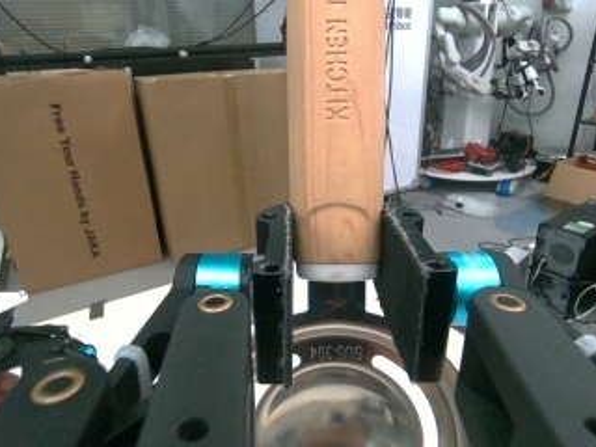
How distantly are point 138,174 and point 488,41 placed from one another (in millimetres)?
2249

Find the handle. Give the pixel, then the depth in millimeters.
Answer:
(338, 140), 103 millimeters

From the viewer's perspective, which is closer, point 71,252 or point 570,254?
point 570,254

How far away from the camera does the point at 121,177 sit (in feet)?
6.117

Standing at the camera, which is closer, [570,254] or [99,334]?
[99,334]

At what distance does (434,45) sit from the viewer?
8.230 feet

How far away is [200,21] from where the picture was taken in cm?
259.0

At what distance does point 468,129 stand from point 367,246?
2963 mm

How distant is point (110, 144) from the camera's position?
5.894ft

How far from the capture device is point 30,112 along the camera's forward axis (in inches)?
63.70

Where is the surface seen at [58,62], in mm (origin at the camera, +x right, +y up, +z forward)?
(-644, 434, 1075)

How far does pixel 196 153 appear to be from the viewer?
189.3cm

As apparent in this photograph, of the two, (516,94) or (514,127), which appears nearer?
(516,94)

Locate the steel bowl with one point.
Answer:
(347, 392)

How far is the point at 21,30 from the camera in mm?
2190

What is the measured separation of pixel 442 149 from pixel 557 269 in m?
1.600

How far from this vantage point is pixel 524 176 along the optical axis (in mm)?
2683

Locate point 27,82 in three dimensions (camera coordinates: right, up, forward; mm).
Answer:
(-1076, 559, 1585)

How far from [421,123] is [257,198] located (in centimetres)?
120.4
